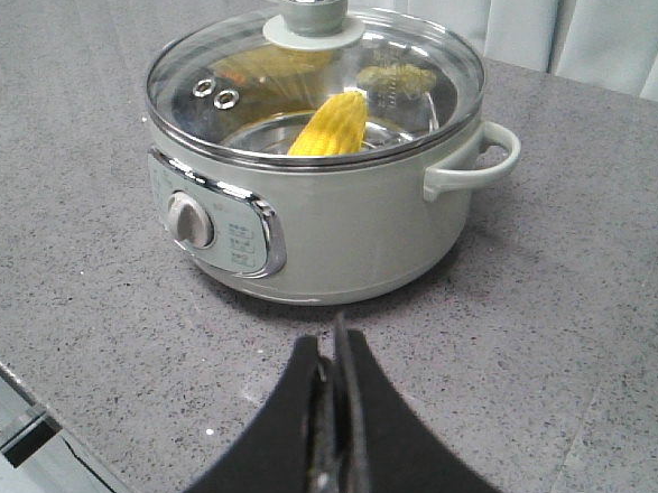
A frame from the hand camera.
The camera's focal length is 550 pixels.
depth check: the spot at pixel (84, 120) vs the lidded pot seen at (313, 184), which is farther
the spot at pixel (84, 120)
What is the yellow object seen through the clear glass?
It looks like an ear of corn.
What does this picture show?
A gripper in front of a glass-lidded electric pot holding a piece of corn on a speckled grey counter.
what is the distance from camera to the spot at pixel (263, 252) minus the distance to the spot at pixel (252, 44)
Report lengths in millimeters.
roughly -109 millimetres
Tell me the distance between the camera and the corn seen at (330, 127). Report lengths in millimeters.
roughly 428 millimetres
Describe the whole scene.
A pale electric cooking pot with a clear glass lid sits on a speckled grey countertop, with a yellow ear of corn inside it. Dark gripper fingers reach up from the bottom of the view, and a shiny metallic edge shows in the lower left corner.
